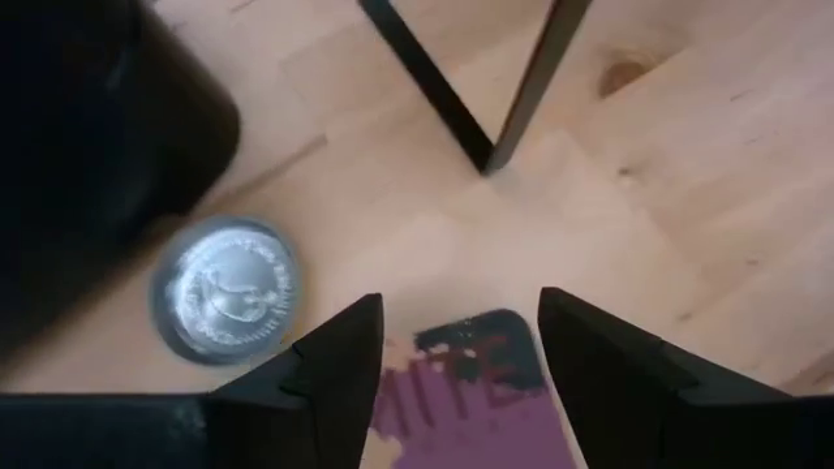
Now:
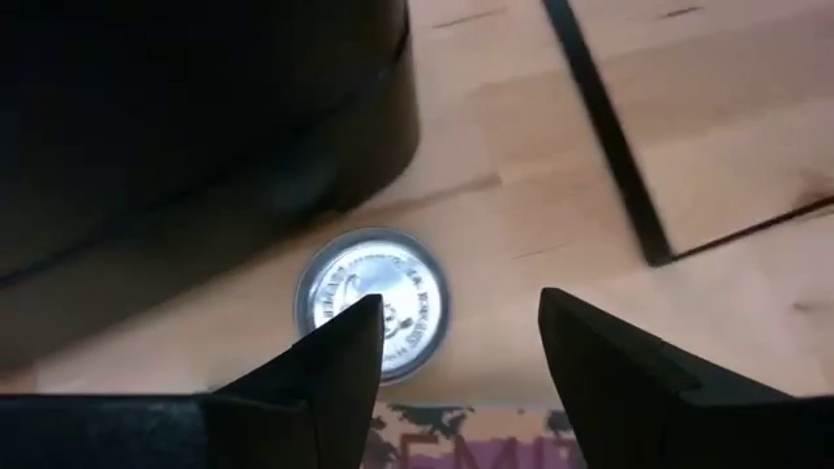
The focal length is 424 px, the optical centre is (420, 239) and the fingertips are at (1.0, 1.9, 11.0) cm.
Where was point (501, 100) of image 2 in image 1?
[311, 64]
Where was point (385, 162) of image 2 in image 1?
[206, 153]
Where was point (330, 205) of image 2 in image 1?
[157, 209]
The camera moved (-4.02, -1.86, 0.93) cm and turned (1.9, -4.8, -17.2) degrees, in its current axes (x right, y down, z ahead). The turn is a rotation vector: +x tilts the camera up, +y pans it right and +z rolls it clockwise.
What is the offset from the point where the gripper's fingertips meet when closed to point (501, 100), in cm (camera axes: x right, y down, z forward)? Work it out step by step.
In image 1: (311, 64)
Lens distortion: small
With the camera's turn undone = (311, 64) rotated by (-1.9, 4.8, 17.2) degrees = (402, 64)
Parallax in x = 402 - 501 = -99 px
Pixels from centre = 402 - 420 = -18 px
Depth = (focal length * move right - pixels from centre * move ahead) / parallax = (424 * (-4.02) - (-18) * 0.93) / (-99) = (-1704.48 - (-16.74)) / (-99) = -1687.74 / (-99) = 17.0 cm
Right of the camera = (x - centre x) * depth / focal length = (501 - 420) * 17.0 / 424 = 3.2 cm
Down from the camera = (y - centre y) * depth / focal length = (100 - 239) * 17.0 / 424 = -5.6 cm
Offset = (right, down, depth) - fingertips = (3.2, -5.6, 17.0) - (1.0, 1.9, 11.0) = (2.2, -7.5, 6.0) cm
Is that point where the fingertips would close? no
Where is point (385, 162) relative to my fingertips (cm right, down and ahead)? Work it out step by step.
In image 1: (206, 153)
Lens distortion: small
With the camera's turn undone = (206, 153) rotated by (-1.9, 4.8, 17.2) degrees = (281, 118)
Parallax in x = 281 - 385 = -104 px
Pixels from centre = 281 - 420 = -139 px
Depth = (focal length * move right - pixels from centre * move ahead) / parallax = (424 * (-4.02) - (-139) * 0.93) / (-104) = (-1704.48 - (-129.27)) / (-104) = -1575.21 / (-104) = 15.1 cm
Right of the camera = (x - centre x) * depth / focal length = (385 - 420) * 15.1 / 424 = -1.2 cm
Down from the camera = (y - centre y) * depth / focal length = (162 - 239) * 15.1 / 424 = -2.7 cm
Offset = (right, down, depth) - fingertips = (-1.2, -2.7, 15.1) - (1.0, 1.9, 11.0) = (-2.2, -4.6, 4.1) cm
Is that point where the fingertips would close? no
